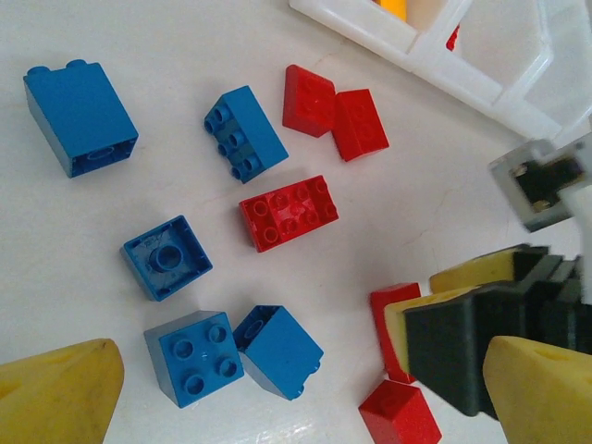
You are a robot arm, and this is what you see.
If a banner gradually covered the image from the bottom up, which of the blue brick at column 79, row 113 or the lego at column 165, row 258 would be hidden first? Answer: The lego.
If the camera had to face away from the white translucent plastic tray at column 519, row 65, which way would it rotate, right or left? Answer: Left.
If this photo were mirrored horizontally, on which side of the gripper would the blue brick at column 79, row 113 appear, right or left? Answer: Right.
